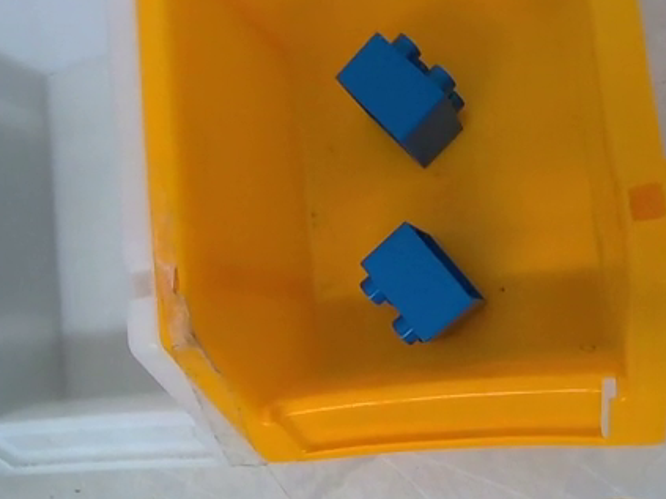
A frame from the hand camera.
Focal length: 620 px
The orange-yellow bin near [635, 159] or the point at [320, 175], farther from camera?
The point at [320, 175]
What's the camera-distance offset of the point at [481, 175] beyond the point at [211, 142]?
3.0 centimeters
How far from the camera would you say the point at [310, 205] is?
22.9 centimeters
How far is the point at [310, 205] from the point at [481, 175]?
6.2 centimeters
